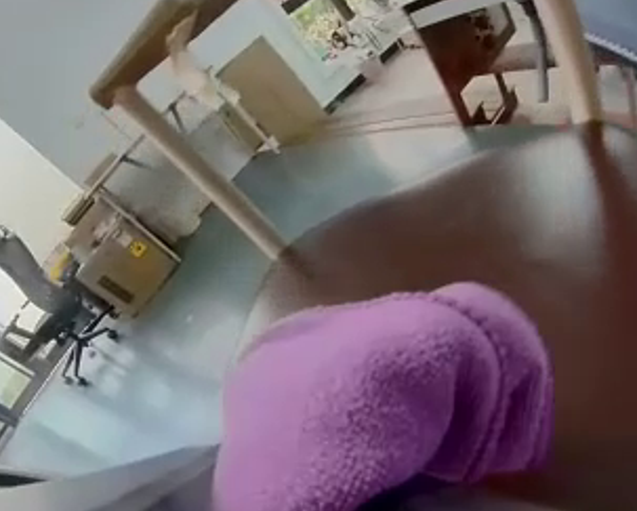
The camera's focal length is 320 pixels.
Prompt: Need the closer of the cloth @ (x=379, y=415) and the spot at pixel (x=122, y=295) to the camera.
Response: the cloth @ (x=379, y=415)

Prompt: Hey, which is nearer the camera, the spot at pixel (x=482, y=89) or the spot at pixel (x=411, y=417)?
Response: the spot at pixel (x=411, y=417)

